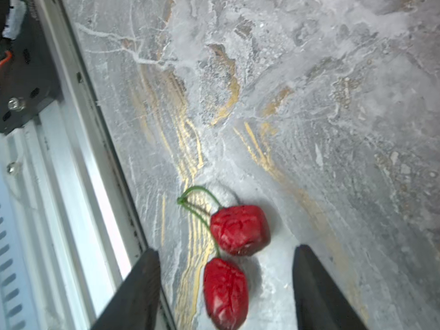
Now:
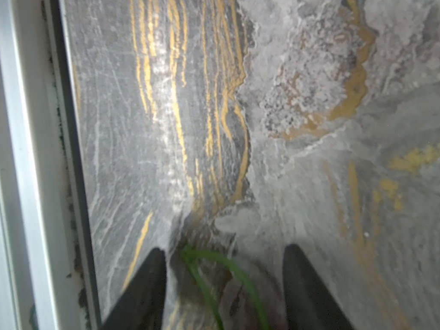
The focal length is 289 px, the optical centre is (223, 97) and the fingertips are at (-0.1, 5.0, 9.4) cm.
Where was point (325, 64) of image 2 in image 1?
[218, 83]
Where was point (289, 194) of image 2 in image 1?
[223, 150]
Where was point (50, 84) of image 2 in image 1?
[107, 158]
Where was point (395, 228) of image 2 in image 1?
[276, 144]
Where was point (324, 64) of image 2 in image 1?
[217, 83]
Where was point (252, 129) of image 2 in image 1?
[197, 127]
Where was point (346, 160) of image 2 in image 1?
[242, 121]
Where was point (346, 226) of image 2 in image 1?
[254, 154]
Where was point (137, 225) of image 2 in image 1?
[159, 201]
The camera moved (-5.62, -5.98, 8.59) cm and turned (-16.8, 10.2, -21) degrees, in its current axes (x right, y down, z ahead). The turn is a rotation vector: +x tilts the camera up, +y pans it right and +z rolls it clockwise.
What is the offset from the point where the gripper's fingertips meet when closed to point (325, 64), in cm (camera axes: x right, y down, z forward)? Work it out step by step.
Match in image 1: (218, 83)
Lens distortion: small
Without the rotation = (218, 83) rotated by (16.8, -10.2, 21) degrees = (187, -16)
Disparity in x = 187 - 325 = -138 px
Pixels from centre = 187 - 223 = -36 px
Depth = (focal length * move right - pixels from centre * move ahead) / disparity = (289 * (-5.62) - (-36) * 8.59) / (-138) = (-1624.18 - (-309.24)) / (-138) = -1314.94 / (-138) = 9.5 cm
Right of the camera = (x - centre x) * depth / focal length = (325 - 223) * 9.5 / 289 = 3.4 cm
Down from the camera = (y - centre y) * depth / focal length = (64 - 97) * 9.5 / 289 = -1.1 cm
From the fingertips = (right, down, depth) - fingertips = (3.4, -1.1, 9.5) - (-0.1, 5.0, 9.4) = (3.5, -6.1, 0.1) cm
Would closing now pinch that exact spot? no
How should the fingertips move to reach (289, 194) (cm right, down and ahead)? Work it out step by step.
Match in image 1: (223, 150)
Lens distortion: small
Without the rotation = (223, 150) rotated by (16.8, -10.2, 21) degrees = (168, 53)
Disparity in y = 53 - 194 = -141 px
Pixels from centre = 53 - 97 = -44 px
Depth = (focal length * move down - pixels from centre * move ahead) / disparity = (289 * (-5.98) - (-44) * 8.59) / (-141) = (-1728.22 - (-377.96)) / (-141) = -1350.26 / (-141) = 9.6 cm
Right of the camera ~ 2.2 cm
Down from the camera ~ 3.0 cm
From the fingertips = (right, down, depth) - fingertips = (2.2, 3.0, 9.6) - (-0.1, 5.0, 9.4) = (2.3, -2.0, 0.2) cm
Would closing now pinch that exact spot? maybe
